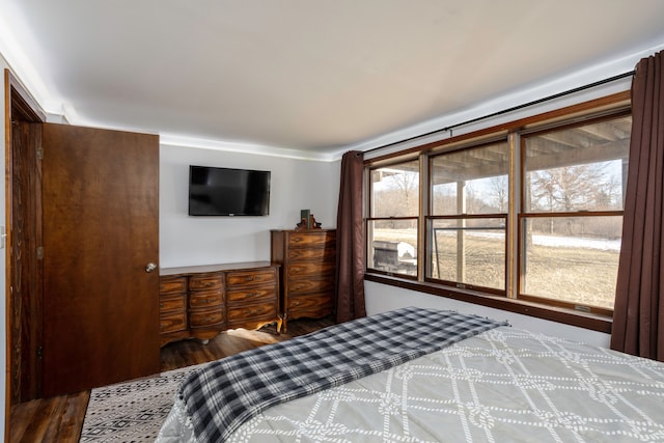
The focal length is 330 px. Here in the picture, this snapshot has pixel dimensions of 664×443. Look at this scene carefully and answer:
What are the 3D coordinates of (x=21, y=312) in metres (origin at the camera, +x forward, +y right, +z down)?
(2.35, -2.22, 0.65)

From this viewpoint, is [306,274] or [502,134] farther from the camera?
[306,274]

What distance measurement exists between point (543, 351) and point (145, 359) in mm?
2898

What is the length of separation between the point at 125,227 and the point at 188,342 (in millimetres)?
1564

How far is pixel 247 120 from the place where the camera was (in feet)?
10.5

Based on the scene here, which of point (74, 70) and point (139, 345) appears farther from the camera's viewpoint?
point (139, 345)

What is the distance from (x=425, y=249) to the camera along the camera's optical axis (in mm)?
3471

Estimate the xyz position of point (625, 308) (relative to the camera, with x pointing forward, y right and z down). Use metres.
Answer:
(1.95, 1.74, 0.52)

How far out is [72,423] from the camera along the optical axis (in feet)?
7.04

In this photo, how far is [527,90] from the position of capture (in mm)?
2510

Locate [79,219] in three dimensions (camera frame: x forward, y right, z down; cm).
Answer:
(254, -195, -2)

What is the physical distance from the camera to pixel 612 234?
220 centimetres

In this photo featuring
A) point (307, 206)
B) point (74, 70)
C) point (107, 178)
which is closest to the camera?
point (74, 70)

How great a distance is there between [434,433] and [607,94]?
236cm

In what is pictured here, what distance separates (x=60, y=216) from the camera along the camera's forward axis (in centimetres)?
248

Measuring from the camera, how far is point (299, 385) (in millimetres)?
1198

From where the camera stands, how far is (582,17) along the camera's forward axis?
1616 mm

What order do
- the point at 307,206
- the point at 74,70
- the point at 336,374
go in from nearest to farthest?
the point at 336,374
the point at 74,70
the point at 307,206

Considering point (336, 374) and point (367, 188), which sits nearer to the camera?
point (336, 374)

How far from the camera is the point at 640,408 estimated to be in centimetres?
109

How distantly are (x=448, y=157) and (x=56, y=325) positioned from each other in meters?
3.65

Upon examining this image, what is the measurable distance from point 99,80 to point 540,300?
143 inches

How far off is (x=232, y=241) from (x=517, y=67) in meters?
3.40
